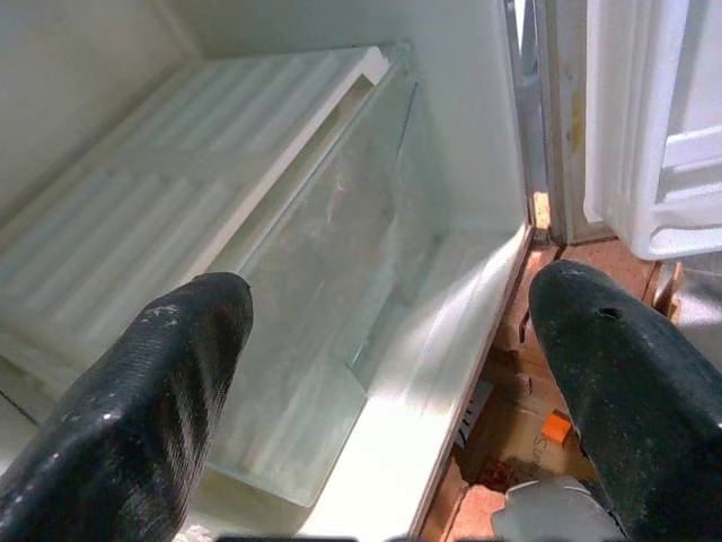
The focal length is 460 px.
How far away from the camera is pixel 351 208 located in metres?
0.37

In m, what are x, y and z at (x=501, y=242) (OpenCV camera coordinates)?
(0.150, -0.031, 0.496)

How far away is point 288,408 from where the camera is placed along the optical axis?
1.184ft

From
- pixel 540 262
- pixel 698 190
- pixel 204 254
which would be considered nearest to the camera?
pixel 204 254

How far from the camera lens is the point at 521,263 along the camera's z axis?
1.600 ft

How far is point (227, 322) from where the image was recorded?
0.09 meters

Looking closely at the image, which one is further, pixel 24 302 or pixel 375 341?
pixel 375 341

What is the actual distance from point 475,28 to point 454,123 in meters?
0.09

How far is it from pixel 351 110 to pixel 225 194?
0.12 metres

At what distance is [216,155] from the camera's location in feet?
1.09

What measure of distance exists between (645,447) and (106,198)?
38.5 cm

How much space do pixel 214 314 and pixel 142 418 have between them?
0.03 meters

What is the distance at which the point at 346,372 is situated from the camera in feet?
1.37

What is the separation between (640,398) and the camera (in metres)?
0.07

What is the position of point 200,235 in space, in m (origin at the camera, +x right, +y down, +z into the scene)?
(-0.099, -0.021, 0.278)

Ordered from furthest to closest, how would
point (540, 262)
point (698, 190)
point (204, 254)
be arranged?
point (540, 262) → point (698, 190) → point (204, 254)

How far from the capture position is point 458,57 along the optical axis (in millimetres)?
372

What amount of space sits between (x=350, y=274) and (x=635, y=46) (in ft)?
0.83

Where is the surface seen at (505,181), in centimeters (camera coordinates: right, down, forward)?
(14.3, -9.0, 45.9)

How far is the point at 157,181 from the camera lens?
34.3cm

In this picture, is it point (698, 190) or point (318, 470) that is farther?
point (318, 470)

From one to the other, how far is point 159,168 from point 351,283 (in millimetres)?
179

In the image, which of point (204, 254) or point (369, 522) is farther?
point (369, 522)
